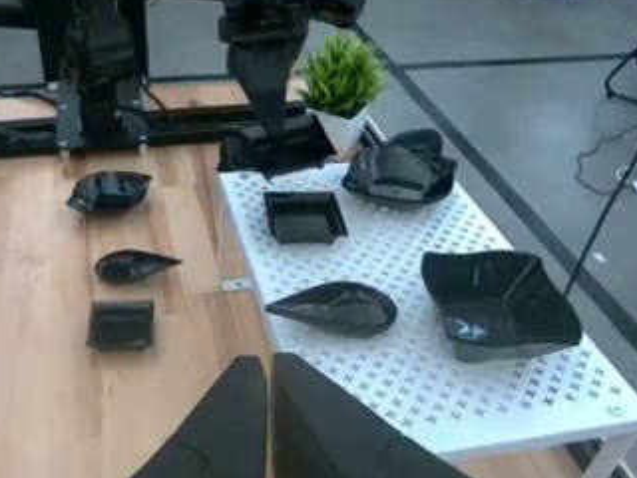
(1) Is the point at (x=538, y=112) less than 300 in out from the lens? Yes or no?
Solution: yes
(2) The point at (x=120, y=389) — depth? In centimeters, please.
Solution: 55.5
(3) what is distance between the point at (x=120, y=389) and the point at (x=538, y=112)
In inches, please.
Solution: 115.1
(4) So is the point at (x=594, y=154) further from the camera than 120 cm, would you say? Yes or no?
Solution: yes
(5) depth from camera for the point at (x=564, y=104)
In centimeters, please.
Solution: 323.0
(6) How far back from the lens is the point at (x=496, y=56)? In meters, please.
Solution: 3.593
